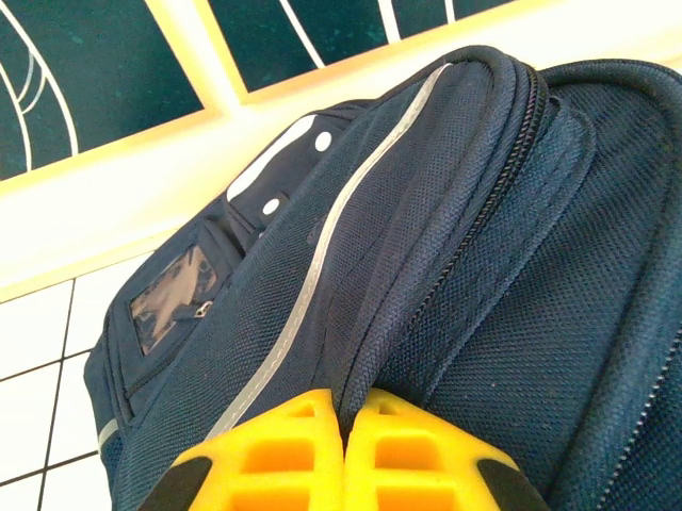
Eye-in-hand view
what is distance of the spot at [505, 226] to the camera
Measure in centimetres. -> Approx. 9.4cm
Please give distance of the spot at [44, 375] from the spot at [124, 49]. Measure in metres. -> Approx. 0.308m
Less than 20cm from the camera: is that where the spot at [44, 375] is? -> No
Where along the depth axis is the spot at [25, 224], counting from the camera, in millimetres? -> Approx. 438mm
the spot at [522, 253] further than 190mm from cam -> No
